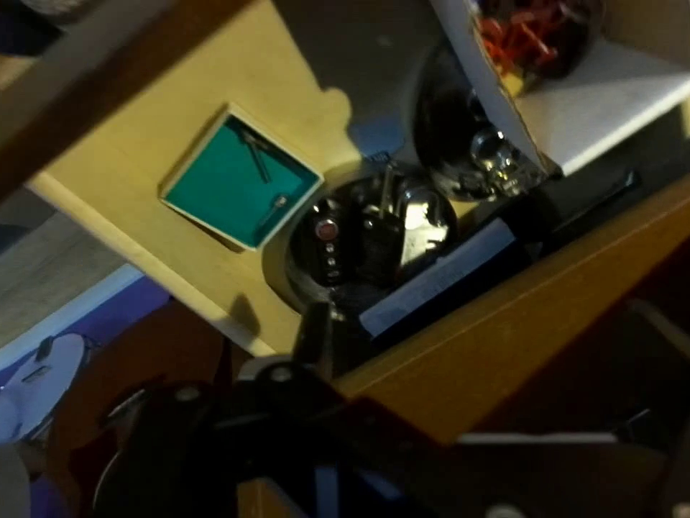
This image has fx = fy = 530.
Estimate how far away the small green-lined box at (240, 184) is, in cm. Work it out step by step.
Actual size ≈ 7.1 cm
Edge pixels: (207, 228), (274, 141)
Size in the image = √((274 − 207)² + (228 − 141)²) = 110 px
Distance from the camera = focal length × actual size / size in the image = 530 × 7.1 / 110 = 34.2 cm
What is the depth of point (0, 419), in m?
1.09
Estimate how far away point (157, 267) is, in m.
0.28
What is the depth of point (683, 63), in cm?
25.7
